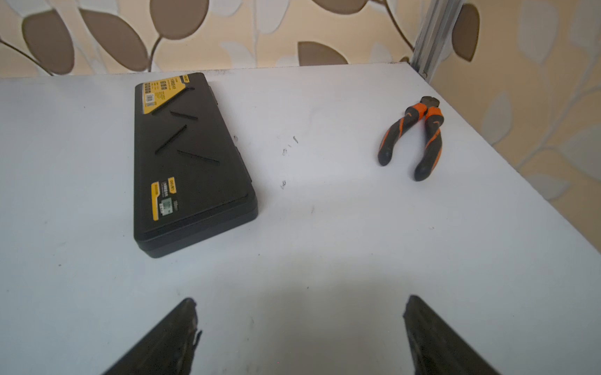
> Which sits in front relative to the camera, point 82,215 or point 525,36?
point 82,215
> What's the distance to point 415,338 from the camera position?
4 inches
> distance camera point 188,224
7 inches
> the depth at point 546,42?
10 inches
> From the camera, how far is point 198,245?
8 inches
